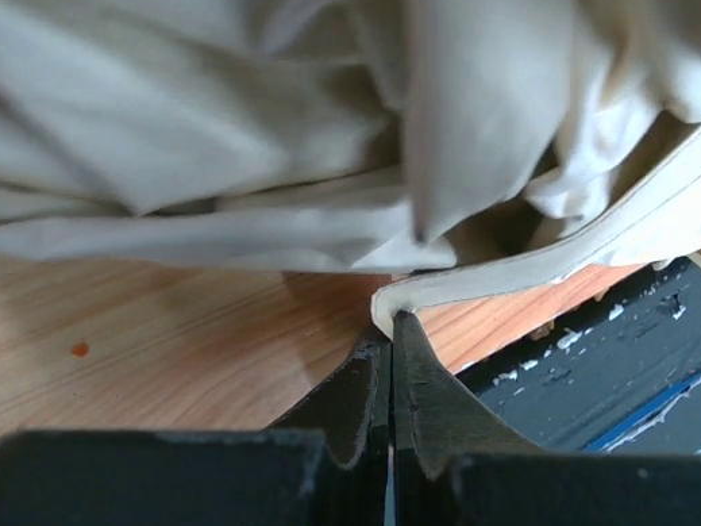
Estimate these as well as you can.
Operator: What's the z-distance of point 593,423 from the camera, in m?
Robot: 0.225 m
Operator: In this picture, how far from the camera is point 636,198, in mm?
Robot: 98 mm
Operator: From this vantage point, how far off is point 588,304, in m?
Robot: 0.201 m
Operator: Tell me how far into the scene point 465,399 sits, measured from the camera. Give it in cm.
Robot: 9.2 cm
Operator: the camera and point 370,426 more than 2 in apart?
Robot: Yes
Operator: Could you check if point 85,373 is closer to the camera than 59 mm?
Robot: No
